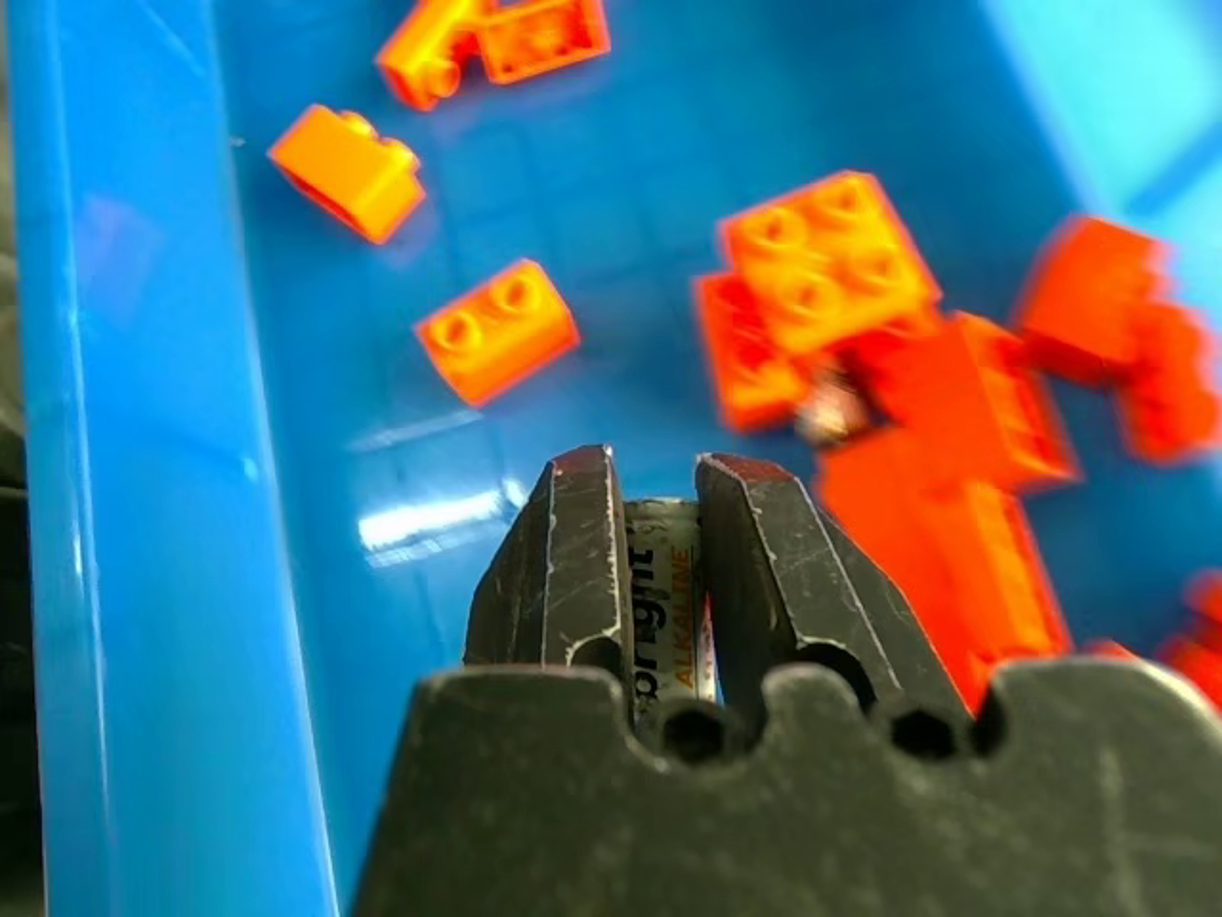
Q: Which side of the grey-silver battery at (673, 629) needs a block so the small orange two-stud plastic brick at (358, 172) can't slide sideways into it, left or right, from the camera's view?
A: Left
Q: In the camera image, is it false that the grey-silver battery at (673, 629) isn't on the small orange two-stud plastic brick at (358, 172)'s right?
A: Yes
Q: Under the convention that brightness falls off with distance from the lens in a depth image, which object shows up more dimly, the small orange two-stud plastic brick at (358, 172) or the grey-silver battery at (673, 629)?
A: The small orange two-stud plastic brick
Q: Would the grey-silver battery at (673, 629) need a longer hook than the small orange two-stud plastic brick at (358, 172) to pull it in to the camera?
A: No
